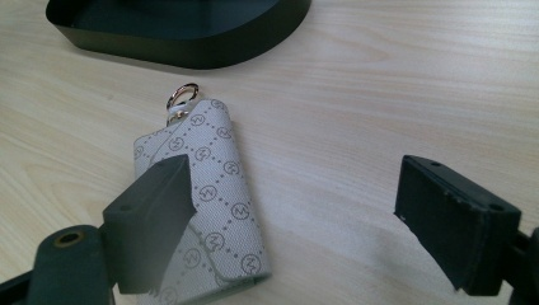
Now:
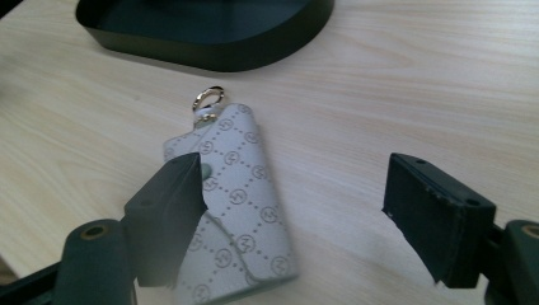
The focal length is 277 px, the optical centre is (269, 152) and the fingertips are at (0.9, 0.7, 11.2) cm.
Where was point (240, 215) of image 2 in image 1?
[210, 212]
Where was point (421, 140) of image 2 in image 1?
[397, 132]
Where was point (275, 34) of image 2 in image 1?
[250, 29]
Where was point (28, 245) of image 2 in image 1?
out of view
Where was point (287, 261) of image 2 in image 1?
[259, 259]
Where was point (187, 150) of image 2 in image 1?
[157, 147]
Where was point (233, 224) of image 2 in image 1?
[201, 221]
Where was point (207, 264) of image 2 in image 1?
[175, 266]
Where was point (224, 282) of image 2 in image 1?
[192, 284]
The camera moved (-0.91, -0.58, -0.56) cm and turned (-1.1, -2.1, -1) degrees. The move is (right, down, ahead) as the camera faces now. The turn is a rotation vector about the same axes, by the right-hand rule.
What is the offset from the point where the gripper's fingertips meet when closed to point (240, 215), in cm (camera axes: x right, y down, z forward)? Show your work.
Same point in image 1: (210, 212)
Lens distortion: small
With the camera's turn undone = (210, 212) rotated by (1.1, 2.1, 1) degrees = (220, 205)
Parallax in x = 220 − 240 = -20 px
Pixels from centre = 220 − 269 = -49 px
Depth = (focal length × move right − pixels from centre × move ahead) / parallax = (277 × (-0.91) − (-49) × (-0.56)) / (-20) = (-252.07 − 27.44) / (-20) = -279.51 / (-20) = 14.0 cm
Right of the camera = (x − centre x) × depth / focal length = (240 − 269) × 14.0 / 277 = -1.5 cm
Down from the camera = (y − centre y) × depth / focal length = (215 − 152) × 14.0 / 277 = 3.2 cm
From the fingertips = (right, down, depth) − fingertips = (-1.5, 3.2, 14.0) − (0.9, 0.7, 11.2) = (-2.4, 2.5, 2.8) cm
Between the fingers? no
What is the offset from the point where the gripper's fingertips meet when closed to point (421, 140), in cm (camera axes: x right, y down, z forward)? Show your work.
Same point in image 1: (397, 132)
Lens distortion: small
With the camera's turn undone = (397, 132) rotated by (1.1, 2.1, 1) degrees = (410, 129)
Parallax in x = 410 − 421 = -11 px
Pixels from centre = 410 − 269 = 141 px
Depth = (focal length × move right − pixels from centre × move ahead) / parallax = (277 × (-0.91) − 141 × (-0.56)) / (-11) = (-252.07 − (-78.96)) / (-11) = -173.11 / (-11) = 15.7 cm
Right of the camera = (x − centre x) × depth / focal length = (421 − 269) × 15.7 / 277 = 8.6 cm
Down from the camera = (y − centre y) × depth / focal length = (140 − 152) × 15.7 / 277 = -0.7 cm
From the fingertips = (right, down, depth) − fingertips = (8.6, -0.7, 15.7) − (0.9, 0.7, 11.2) = (7.7, -1.4, 4.5) cm
Between the fingers? no
